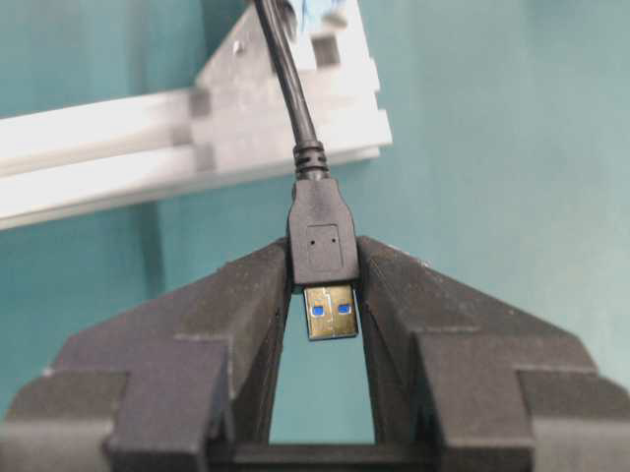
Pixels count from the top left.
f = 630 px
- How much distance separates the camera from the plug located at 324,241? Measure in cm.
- Approximately 13.2 centimetres.
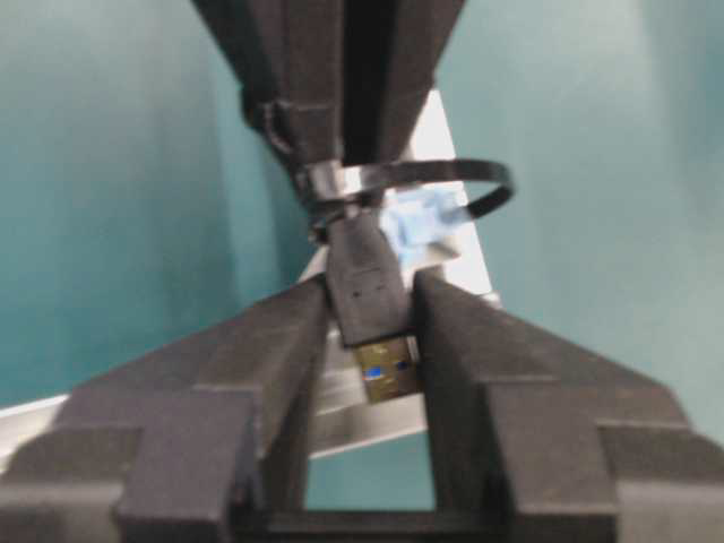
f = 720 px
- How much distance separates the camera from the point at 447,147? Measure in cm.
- Approximately 19.4 centimetres.
